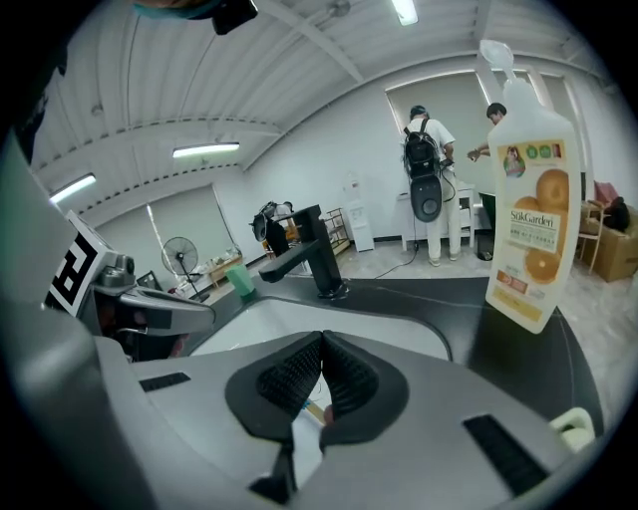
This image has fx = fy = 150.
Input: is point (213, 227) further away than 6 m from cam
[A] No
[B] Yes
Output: [A] No
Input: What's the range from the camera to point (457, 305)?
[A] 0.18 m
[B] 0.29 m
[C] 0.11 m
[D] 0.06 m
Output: [A] 0.18 m
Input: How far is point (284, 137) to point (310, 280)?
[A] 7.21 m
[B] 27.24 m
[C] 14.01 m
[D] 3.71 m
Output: [D] 3.71 m
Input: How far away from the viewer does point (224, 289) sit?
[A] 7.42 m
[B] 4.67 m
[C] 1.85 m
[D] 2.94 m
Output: [D] 2.94 m
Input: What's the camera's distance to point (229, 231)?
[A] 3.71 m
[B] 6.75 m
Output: [A] 3.71 m
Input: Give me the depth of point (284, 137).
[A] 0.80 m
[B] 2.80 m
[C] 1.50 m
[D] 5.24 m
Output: [B] 2.80 m
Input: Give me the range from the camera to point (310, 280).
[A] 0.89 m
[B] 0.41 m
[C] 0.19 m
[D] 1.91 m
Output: [B] 0.41 m
